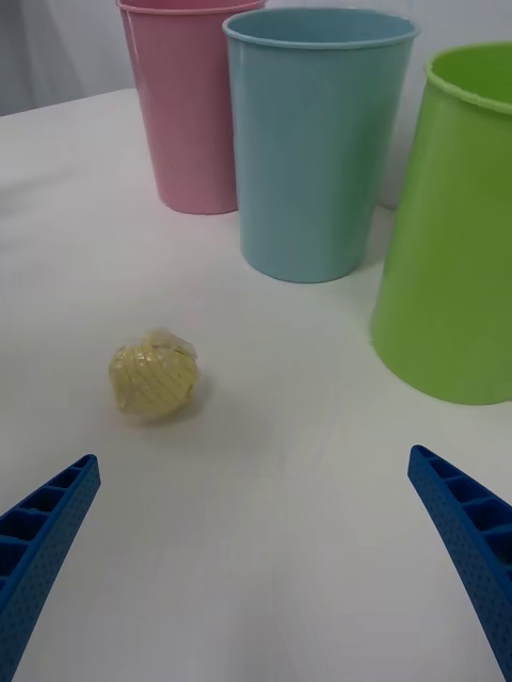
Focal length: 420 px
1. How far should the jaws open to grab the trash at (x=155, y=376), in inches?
Maybe 2.6 inches.
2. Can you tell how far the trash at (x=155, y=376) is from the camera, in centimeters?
It's 31.0 centimeters away.
